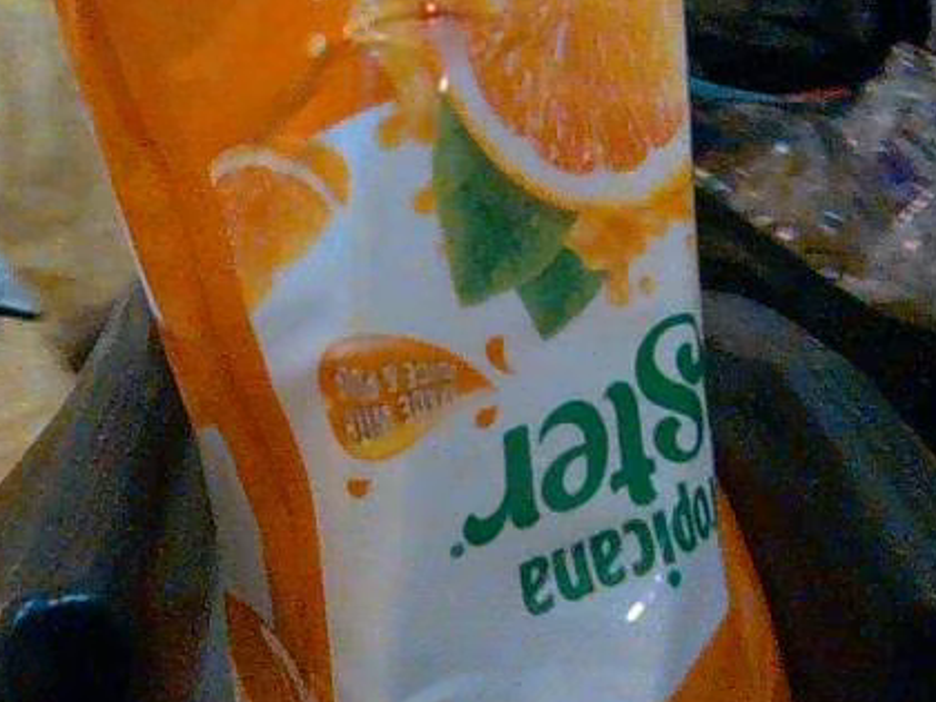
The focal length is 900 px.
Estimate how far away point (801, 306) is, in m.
0.672
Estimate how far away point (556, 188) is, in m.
0.062
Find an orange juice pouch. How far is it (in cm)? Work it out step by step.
Location: (444, 223)
Edge pixels: (143, 270), (692, 212)
Size in the image = sqrt((692 - 143)**2 + (270 - 212)**2) = 552 px
Real size ~ 4.0 cm
Distance from the camera = focal length * real size / size in the image = 900 * 4.0 / 552 = 6.5 cm
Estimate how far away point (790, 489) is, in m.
0.067
